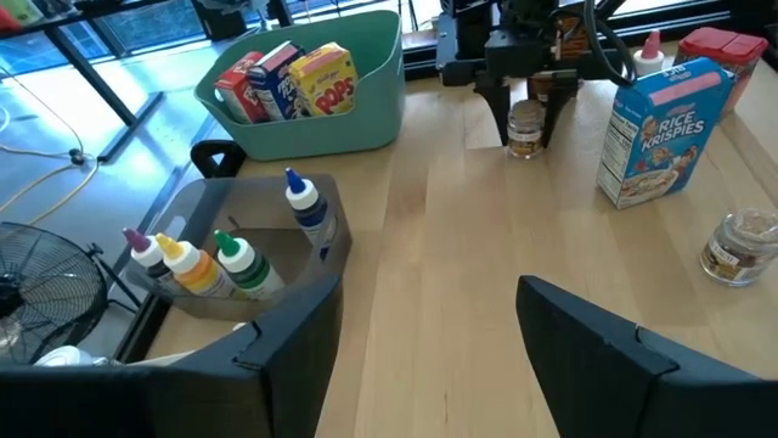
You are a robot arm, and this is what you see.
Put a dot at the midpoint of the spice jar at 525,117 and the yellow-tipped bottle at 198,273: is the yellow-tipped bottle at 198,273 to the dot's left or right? left
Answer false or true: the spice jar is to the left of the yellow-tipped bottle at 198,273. false
